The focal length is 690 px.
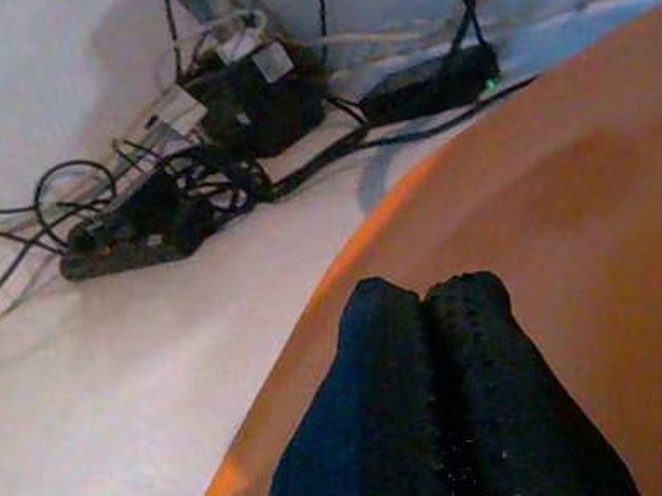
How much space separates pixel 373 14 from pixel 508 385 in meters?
0.644

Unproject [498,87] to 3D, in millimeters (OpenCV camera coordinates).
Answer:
(132, -128, 518)

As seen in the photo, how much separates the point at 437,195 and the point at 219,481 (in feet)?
0.415

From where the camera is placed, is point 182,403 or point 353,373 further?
point 182,403

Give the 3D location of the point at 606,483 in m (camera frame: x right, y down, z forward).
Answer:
(0.025, 0.022, 0.059)

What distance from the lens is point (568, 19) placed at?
0.470 meters

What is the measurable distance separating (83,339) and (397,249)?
389 mm

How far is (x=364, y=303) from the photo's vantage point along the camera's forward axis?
0.085m

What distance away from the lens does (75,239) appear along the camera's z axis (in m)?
0.718

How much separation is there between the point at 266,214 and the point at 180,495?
302mm

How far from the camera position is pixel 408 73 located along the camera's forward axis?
1.934 ft

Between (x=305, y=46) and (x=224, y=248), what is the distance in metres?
0.300

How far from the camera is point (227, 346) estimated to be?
40.0 cm

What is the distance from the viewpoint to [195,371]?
395 millimetres

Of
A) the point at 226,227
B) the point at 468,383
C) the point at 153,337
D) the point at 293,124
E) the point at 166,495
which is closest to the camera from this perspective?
the point at 468,383

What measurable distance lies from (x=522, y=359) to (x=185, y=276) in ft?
1.638

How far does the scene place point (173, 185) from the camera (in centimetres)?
64.3

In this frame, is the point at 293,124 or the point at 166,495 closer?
the point at 166,495

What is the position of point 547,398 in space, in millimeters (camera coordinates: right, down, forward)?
(22, 15, 66)

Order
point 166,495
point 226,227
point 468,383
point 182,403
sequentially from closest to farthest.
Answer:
point 468,383 → point 166,495 → point 182,403 → point 226,227

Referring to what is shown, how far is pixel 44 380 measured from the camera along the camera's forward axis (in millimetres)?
532

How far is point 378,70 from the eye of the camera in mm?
668

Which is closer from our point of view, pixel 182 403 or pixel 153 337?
pixel 182 403
